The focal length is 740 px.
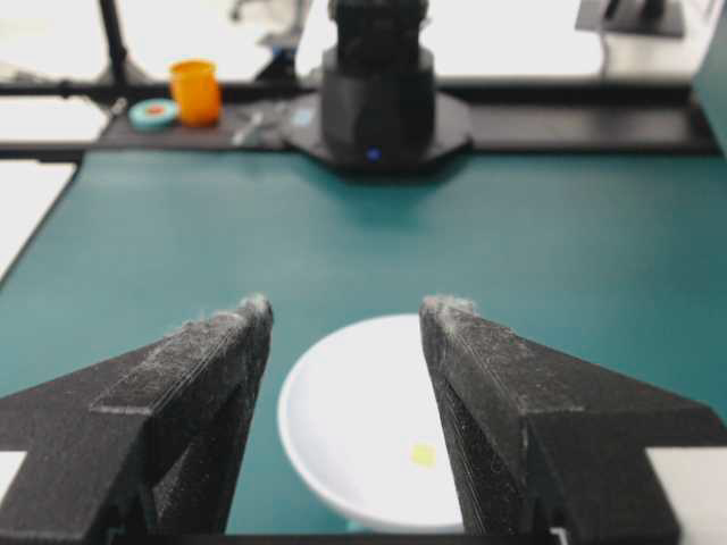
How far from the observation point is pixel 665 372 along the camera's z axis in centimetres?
52.9

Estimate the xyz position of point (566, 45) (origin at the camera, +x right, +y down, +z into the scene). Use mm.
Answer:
(312, -357, 1111)

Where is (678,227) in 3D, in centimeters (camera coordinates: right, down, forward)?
(29.9, -5.2, 69.0)

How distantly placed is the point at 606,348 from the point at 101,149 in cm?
58.1

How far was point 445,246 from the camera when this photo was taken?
26.14 inches

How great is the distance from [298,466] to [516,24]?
1.018m

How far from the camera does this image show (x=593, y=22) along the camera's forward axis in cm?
120.5

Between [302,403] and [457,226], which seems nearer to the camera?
[302,403]

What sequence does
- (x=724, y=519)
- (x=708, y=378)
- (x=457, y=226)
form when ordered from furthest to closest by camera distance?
(x=457, y=226) > (x=708, y=378) > (x=724, y=519)

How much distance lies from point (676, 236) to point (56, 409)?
674mm

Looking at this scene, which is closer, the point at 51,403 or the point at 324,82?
the point at 51,403

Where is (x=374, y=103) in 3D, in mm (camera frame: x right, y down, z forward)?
(15, -179, 737)

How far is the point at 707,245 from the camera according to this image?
2.181 ft

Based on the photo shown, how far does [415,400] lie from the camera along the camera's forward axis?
18.51 inches

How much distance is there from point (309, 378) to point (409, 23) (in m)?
0.406

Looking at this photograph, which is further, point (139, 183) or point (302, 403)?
point (139, 183)

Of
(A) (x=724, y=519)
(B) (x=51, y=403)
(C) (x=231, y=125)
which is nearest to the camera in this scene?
(A) (x=724, y=519)

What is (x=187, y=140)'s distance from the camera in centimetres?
84.1

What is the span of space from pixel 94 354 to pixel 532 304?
340 mm

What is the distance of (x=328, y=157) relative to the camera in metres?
0.752

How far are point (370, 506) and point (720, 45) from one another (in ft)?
2.291

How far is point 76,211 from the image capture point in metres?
0.716

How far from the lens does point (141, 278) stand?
62.4 cm
